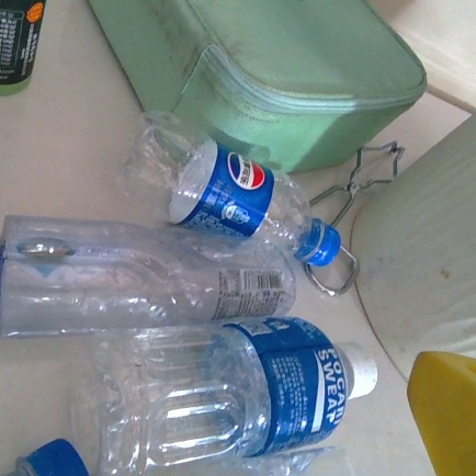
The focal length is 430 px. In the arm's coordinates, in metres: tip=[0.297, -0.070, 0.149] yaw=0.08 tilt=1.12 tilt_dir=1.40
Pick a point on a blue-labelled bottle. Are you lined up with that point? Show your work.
Blue-labelled bottle: pixel (200, 185)
Spot straight below the gripper: (75, 437)
Error right in the image ~ 0.046 m
Error up in the image ~ 0.126 m
Image right, in the arm's axes = (cos(yaw), sin(yaw)) = (cos(0.08), sin(0.08)) = (0.997, 0.080)
Image up, in the arm's axes = (-sin(yaw), cos(yaw)) = (-0.080, 0.997)
Move = error right * image right + error up * image up = 0.046 * (0.997, 0.080) + 0.126 * (-0.080, 0.997) = (0.036, 0.129) m
Target = tip + move = (0.297, -0.070) + (0.036, 0.129) = (0.333, 0.059) m
Length of the move = sqrt(0.036**2 + 0.129**2) = 0.134 m
Lined up (within 0.02 m)? 0.134 >= 0.02, so no
